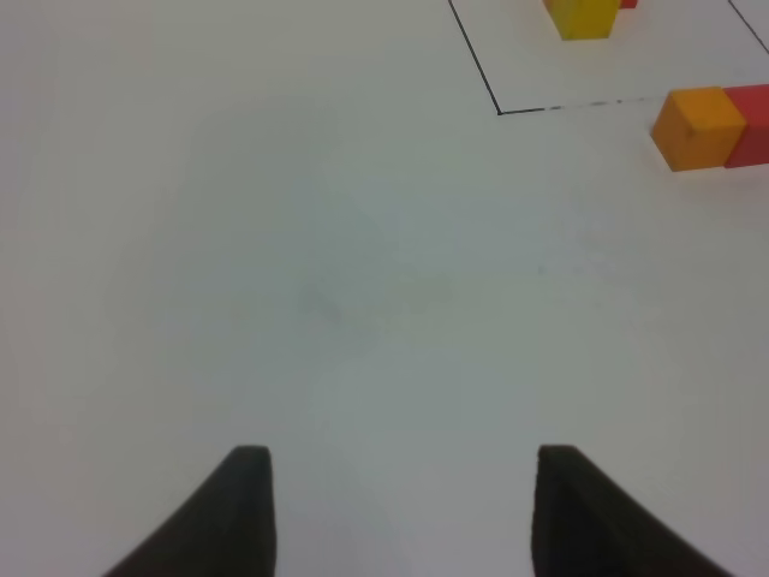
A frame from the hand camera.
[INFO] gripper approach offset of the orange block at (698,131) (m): 0.394
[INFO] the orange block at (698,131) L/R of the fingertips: right
